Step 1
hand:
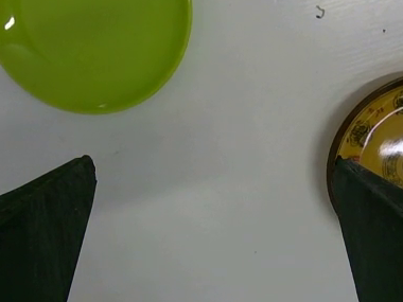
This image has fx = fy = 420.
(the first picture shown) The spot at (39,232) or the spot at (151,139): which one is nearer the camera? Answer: spot at (39,232)
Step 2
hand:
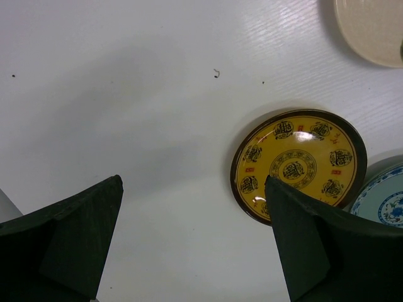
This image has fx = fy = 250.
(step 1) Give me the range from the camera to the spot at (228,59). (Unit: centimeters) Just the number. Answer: 30.7
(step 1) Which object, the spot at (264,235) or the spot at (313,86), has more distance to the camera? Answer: spot at (264,235)
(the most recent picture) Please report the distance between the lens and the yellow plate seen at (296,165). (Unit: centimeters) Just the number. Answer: 28.7
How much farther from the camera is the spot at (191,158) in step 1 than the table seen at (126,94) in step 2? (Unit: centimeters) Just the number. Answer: 7.2
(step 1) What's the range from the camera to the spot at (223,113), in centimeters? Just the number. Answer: 32.1
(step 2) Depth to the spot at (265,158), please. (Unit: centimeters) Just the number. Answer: 28.5
